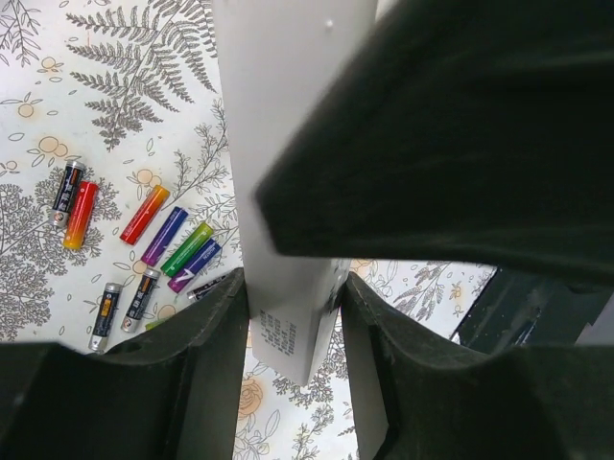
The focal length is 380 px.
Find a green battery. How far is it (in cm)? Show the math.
Pixel: (203, 232)
Edges: (165, 273), (209, 226)
Size in pixels = sqrt((209 - 165)^2 + (273 - 226)^2) = 64 px
Real size: about 4.2 cm
Distance = focal length * real size / size in pixels = 380 * 4.2 / 64 = 24.9 cm
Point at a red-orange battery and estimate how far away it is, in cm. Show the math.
Pixel: (88, 189)
Edges: (71, 248), (90, 182)
Size in pixels = sqrt((90 - 71)^2 + (248 - 182)^2) = 69 px
Real size: about 4.2 cm
Distance = focal length * real size / size in pixels = 380 * 4.2 / 69 = 23.1 cm
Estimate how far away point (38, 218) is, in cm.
23.4
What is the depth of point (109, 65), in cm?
24.7
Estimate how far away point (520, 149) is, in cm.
4.3
